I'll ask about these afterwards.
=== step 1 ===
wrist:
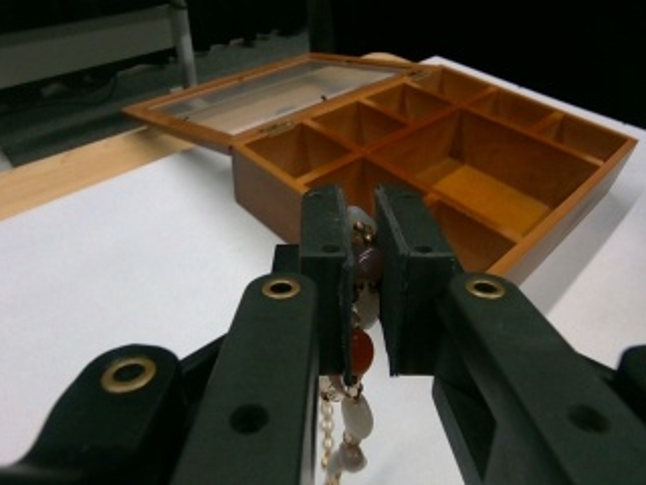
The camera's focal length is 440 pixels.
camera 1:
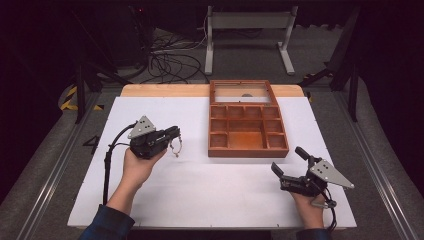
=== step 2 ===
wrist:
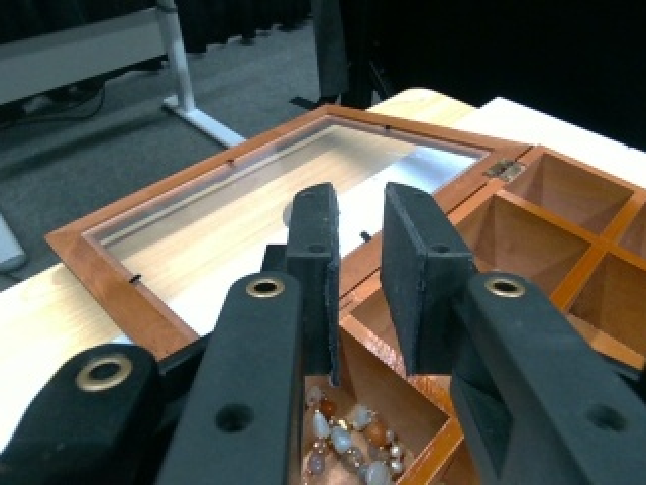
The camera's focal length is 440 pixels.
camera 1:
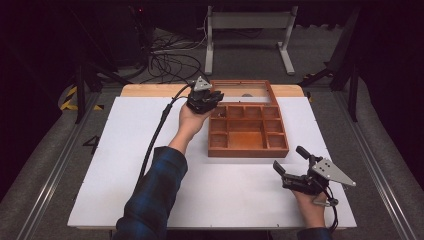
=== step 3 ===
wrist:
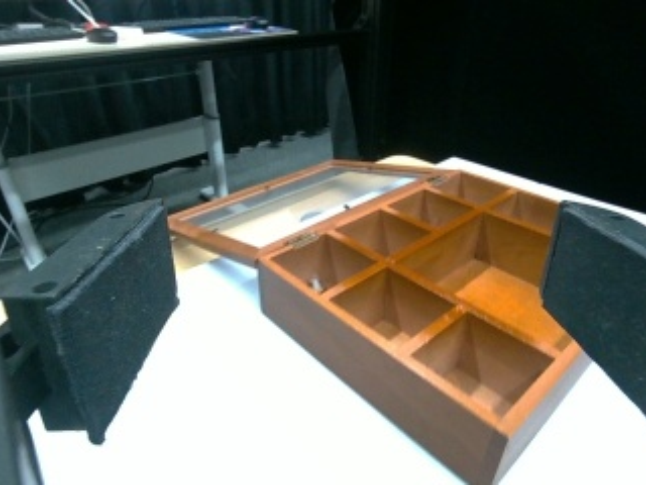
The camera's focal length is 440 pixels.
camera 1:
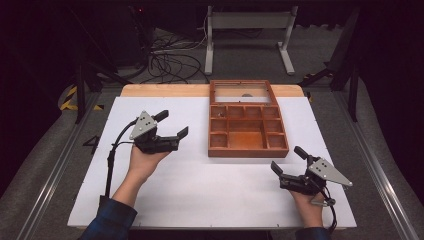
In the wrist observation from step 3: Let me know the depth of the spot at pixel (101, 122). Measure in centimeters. 196.2 centimeters
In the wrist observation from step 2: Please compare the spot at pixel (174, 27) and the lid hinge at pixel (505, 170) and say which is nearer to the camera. the lid hinge at pixel (505, 170)
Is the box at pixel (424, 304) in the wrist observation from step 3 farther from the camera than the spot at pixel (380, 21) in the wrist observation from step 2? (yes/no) no
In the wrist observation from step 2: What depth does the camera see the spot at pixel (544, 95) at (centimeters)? 89.8 centimeters
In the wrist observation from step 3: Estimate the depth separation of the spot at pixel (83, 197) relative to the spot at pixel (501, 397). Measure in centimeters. 185.4 centimeters
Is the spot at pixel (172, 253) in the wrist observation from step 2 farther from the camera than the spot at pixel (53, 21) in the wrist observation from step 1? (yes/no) no
